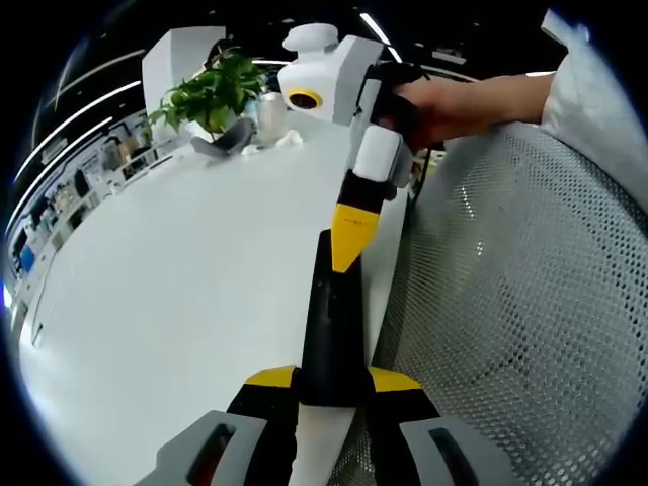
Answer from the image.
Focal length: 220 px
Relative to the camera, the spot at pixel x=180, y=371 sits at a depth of 11.4 cm.
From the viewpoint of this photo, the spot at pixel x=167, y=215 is 27.2 cm away.
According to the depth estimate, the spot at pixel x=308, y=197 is 26.9 cm from the camera.
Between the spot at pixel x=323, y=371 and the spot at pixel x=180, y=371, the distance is 11.2 cm.
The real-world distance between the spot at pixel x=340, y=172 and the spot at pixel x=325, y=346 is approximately 28.5 cm.
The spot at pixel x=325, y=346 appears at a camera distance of 11.8 cm.
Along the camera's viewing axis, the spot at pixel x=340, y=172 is 32.7 cm out.
